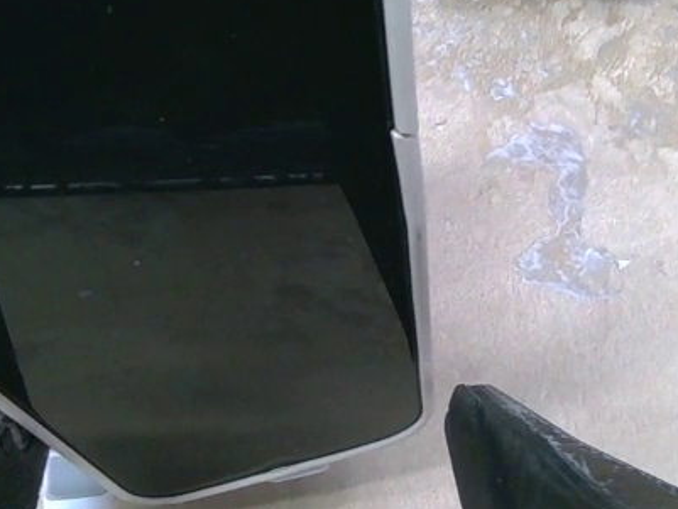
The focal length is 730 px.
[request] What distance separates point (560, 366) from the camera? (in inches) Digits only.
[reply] 8.6
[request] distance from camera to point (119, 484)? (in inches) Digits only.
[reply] 5.9
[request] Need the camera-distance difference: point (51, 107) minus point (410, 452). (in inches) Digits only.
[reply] -4.9
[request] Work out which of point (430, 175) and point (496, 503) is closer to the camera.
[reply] point (496, 503)
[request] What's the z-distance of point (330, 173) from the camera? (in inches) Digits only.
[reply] 3.6
